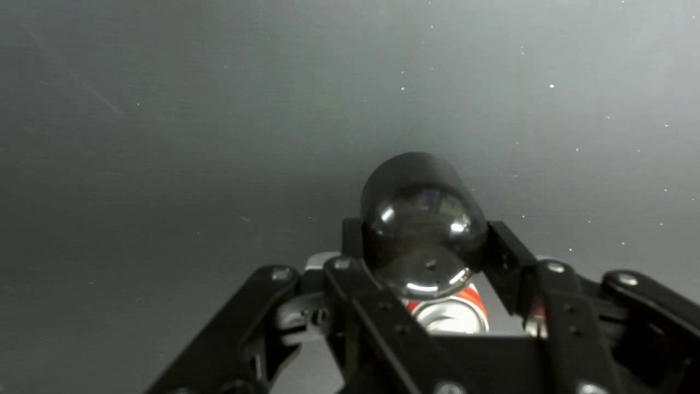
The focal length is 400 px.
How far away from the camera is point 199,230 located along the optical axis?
402mm

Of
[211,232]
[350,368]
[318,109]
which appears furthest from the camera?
[211,232]

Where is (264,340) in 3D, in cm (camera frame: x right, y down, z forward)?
(-2.2, 3.6, 10.1)

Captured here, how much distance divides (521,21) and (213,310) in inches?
15.84

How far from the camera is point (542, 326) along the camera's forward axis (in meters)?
0.098

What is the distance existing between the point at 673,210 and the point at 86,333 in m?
0.615

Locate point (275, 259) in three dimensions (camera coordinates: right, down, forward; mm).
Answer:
(-78, 61, 407)

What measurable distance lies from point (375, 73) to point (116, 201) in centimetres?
28.2

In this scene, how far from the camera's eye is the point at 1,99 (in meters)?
0.371

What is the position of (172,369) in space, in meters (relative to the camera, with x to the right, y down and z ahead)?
(-0.037, 0.035, 0.082)

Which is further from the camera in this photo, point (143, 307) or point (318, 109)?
point (143, 307)

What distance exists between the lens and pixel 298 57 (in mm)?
338

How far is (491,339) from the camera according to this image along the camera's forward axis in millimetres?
96

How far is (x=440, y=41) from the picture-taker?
1.066ft

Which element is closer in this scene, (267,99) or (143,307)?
(267,99)

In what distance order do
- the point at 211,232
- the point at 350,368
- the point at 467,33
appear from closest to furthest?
the point at 350,368 < the point at 467,33 < the point at 211,232

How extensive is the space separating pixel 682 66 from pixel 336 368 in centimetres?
42.4

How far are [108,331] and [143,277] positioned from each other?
0.091m

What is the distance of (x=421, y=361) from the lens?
0.251 ft

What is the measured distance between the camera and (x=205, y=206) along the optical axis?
39.2cm

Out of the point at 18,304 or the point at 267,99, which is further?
the point at 18,304

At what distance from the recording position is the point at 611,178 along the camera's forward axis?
351 mm

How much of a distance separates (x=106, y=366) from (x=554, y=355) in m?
0.540
